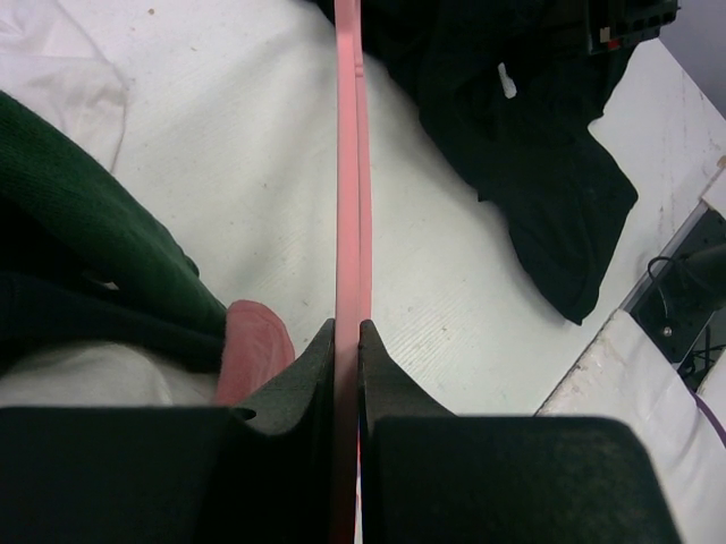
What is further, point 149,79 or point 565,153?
point 565,153

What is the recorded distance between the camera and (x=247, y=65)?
15.53 inches

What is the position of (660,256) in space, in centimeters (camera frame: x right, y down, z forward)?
(32.5, -2.1, 49.0)

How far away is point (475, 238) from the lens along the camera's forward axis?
42.5 centimetres

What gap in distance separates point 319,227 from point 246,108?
123 mm

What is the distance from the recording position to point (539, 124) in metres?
0.409

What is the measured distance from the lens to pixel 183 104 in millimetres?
368

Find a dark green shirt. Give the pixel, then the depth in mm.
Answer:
(92, 217), 100 mm

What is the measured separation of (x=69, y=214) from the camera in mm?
92

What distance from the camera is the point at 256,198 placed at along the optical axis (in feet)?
1.211

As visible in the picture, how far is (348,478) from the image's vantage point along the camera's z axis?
0.107 m

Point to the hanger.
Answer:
[349,170]

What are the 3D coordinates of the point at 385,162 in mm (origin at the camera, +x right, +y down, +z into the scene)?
(14, -106, 414)

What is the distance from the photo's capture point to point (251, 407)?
7.8 cm

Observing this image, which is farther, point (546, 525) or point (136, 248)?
point (136, 248)

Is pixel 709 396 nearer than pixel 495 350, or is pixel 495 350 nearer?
pixel 495 350

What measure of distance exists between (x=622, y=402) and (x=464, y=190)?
0.844 feet

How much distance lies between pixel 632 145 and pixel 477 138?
23.6 cm

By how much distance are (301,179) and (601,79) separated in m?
0.374
